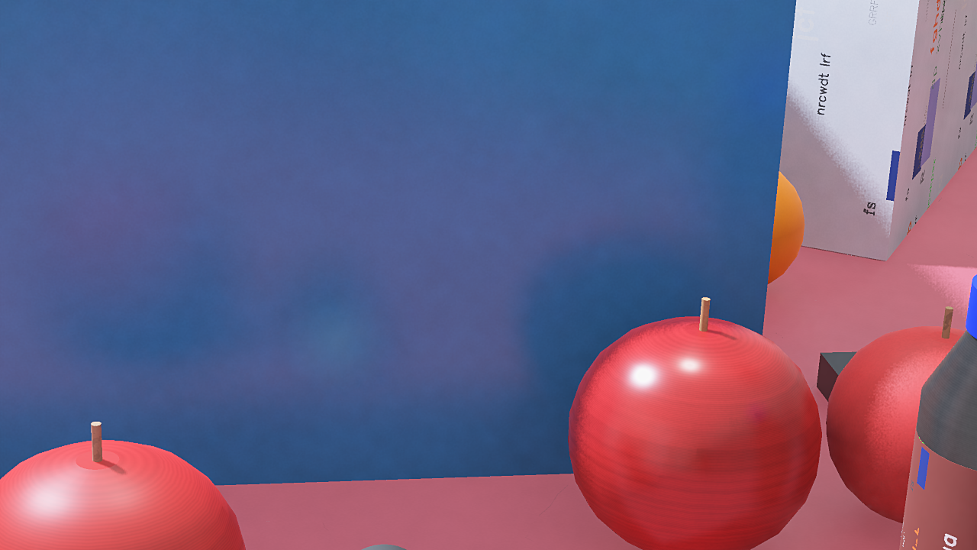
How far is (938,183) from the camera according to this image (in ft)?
3.016

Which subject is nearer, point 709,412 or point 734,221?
point 709,412

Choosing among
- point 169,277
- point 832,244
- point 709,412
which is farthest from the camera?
point 832,244

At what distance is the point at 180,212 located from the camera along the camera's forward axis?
1.834ft

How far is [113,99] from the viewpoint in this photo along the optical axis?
0.543 m

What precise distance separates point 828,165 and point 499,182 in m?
0.297

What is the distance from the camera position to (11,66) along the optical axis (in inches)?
21.07

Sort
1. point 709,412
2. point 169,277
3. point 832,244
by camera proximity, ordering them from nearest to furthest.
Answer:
point 709,412
point 169,277
point 832,244

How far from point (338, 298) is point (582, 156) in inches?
3.57

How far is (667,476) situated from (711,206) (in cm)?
10.5

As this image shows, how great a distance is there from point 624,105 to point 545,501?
0.133 metres

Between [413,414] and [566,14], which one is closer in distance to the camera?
[566,14]

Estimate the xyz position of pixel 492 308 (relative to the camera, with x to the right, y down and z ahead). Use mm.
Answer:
(1, 11, 587)

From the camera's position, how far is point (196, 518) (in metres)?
0.450

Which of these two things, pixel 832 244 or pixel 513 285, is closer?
pixel 513 285

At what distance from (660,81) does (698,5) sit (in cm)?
2.6

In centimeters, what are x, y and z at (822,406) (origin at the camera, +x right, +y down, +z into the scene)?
(12.6, 4.9, 67.4)

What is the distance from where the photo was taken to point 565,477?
61.0cm

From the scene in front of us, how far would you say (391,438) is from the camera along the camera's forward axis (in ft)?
1.961

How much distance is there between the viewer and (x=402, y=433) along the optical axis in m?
0.598

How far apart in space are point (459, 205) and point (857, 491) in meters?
0.158

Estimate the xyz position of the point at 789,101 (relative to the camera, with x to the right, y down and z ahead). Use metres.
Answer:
(0.139, -0.080, 0.824)

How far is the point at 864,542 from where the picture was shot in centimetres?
57.5
